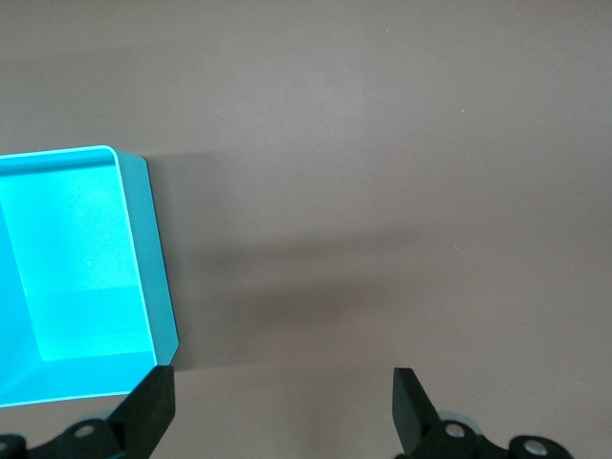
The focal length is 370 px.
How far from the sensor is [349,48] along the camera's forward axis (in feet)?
1.434

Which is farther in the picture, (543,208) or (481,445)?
(543,208)

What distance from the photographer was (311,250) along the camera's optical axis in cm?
48.6

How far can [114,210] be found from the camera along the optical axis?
0.476 m

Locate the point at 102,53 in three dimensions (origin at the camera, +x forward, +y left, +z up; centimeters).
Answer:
(44.0, 24.7, 21.7)

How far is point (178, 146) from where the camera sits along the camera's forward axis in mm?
459

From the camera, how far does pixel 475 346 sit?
51.8 centimetres

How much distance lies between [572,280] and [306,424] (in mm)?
424

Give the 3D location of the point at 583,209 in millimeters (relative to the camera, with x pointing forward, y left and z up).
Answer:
(481, -360, 31)

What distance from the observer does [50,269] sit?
1.619 feet

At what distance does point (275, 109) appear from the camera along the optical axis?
449mm

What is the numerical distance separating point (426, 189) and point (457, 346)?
22.7cm

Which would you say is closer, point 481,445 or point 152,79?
point 481,445

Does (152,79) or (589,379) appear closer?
(152,79)

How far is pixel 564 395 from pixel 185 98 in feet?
2.180

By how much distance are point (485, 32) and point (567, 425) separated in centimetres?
56.2

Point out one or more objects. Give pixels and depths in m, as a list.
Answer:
- bin (76, 269): 0.493 m

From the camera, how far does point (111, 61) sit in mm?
442
